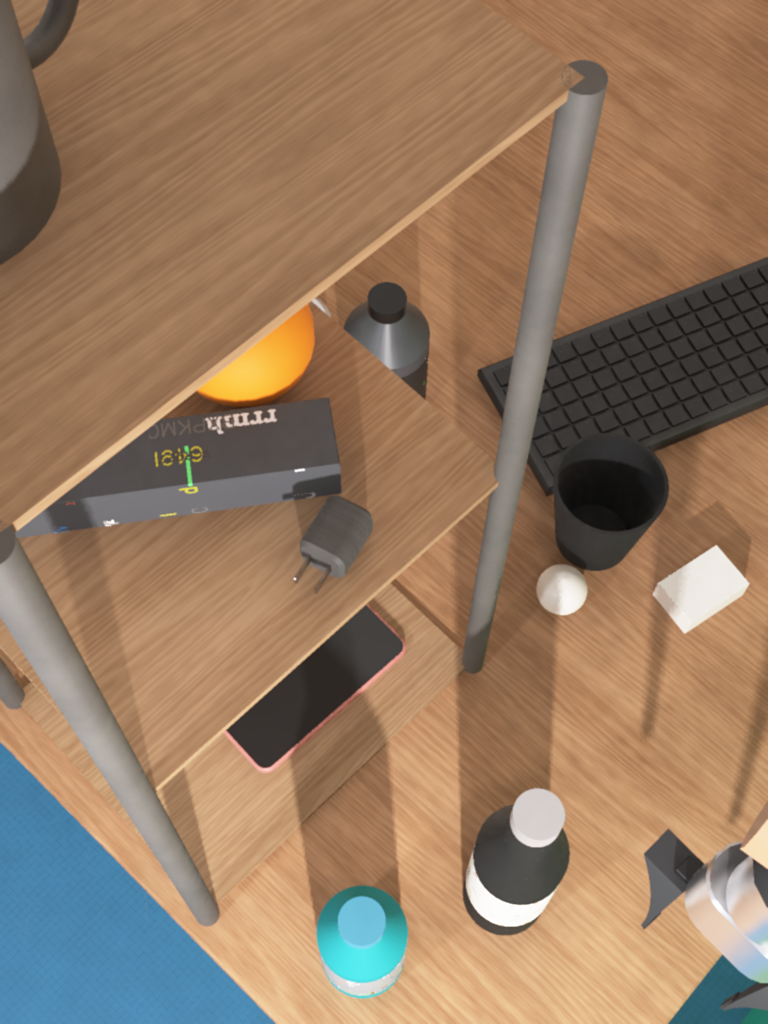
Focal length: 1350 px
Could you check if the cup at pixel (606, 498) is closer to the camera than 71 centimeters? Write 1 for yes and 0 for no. 0
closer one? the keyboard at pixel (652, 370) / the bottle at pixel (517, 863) the bottle
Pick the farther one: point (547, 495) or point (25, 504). point (547, 495)
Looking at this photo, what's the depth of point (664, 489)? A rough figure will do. 103 centimeters
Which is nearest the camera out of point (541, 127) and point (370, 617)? point (370, 617)
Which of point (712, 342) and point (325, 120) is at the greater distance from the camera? point (712, 342)
